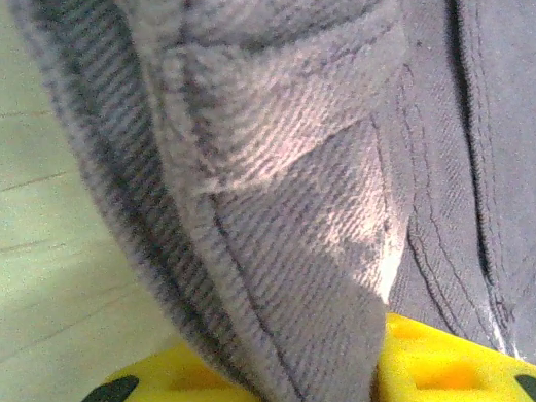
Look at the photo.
Range to the cloth at (308,139) (centimetres)? Round it. Just the number.
=> 6
In the wrist view, how should the gripper be shifted to sit in line with the cloth at (308,139) (centimetres)? Round it.
=> 0 to the left / 5 up
